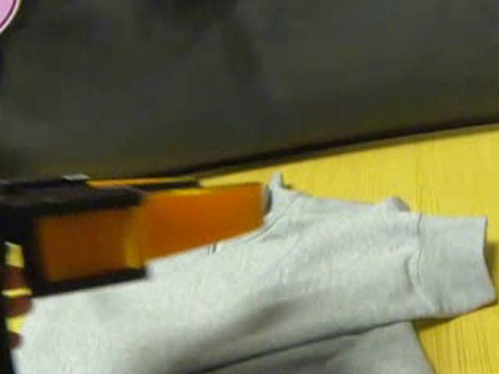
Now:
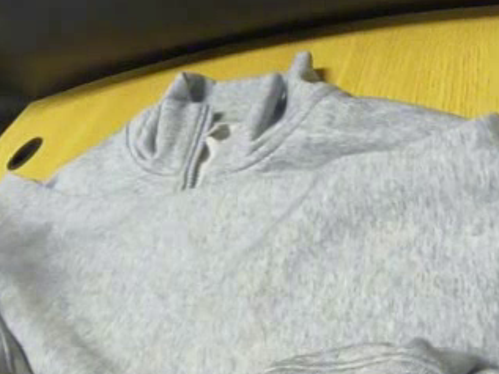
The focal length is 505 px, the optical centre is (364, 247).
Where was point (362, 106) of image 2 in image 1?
[320, 201]
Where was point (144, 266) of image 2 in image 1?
[196, 286]
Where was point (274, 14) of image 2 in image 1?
[251, 146]
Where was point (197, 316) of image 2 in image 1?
[240, 303]
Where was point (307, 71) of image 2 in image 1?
[283, 183]
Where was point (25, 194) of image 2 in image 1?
hidden
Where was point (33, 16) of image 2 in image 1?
[71, 131]
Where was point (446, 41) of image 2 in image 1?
[366, 162]
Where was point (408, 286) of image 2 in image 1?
[356, 272]
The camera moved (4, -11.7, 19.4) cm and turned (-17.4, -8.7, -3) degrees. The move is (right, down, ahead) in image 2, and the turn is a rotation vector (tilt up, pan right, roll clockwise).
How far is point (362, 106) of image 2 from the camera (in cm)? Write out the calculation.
Match in image 1: (320, 201)
Lens distortion: too large to triangulate
Depth ~ 29.8 cm
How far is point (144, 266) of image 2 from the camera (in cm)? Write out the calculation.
Match in image 1: (196, 286)
Lens distortion: too large to triangulate
Depth ~ 26.9 cm
